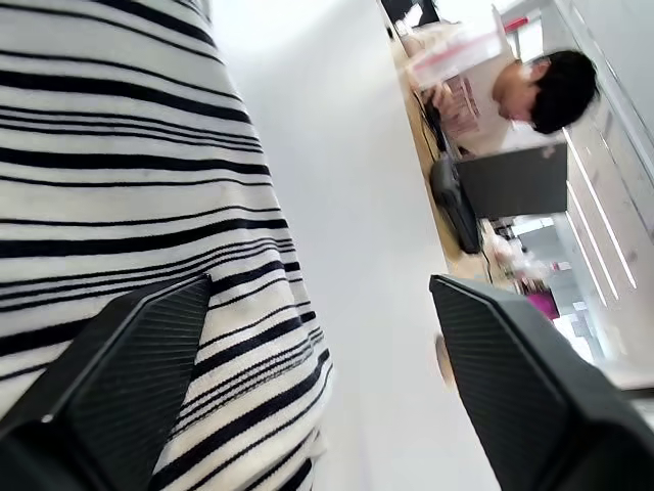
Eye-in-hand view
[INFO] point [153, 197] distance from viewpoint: 10.0 centimeters
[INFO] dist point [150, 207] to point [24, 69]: 4.8 centimeters
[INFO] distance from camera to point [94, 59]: 9.6 centimeters
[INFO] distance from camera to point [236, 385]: 9.7 centimeters
